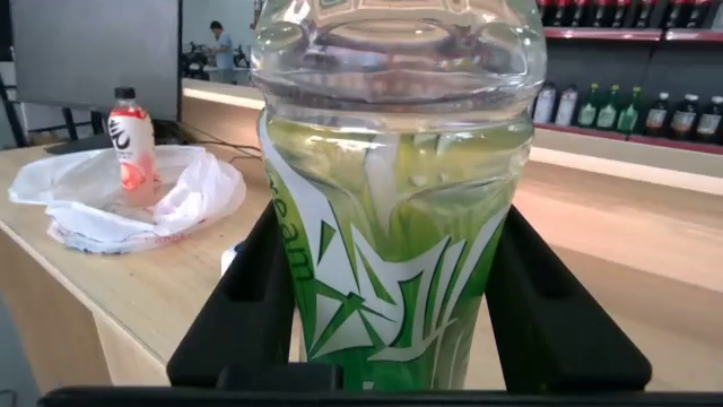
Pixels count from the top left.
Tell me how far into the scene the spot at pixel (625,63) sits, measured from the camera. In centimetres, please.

Its depth is about 173 centimetres.

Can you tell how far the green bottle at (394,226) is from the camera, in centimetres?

Maybe 8 centimetres.

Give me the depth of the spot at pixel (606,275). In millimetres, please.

Estimated at 533 millimetres.

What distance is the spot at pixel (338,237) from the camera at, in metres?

Roughly 0.08 metres.

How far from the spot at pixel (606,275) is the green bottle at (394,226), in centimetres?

Straight line: 58 centimetres.

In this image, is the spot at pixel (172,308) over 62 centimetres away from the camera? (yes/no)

no

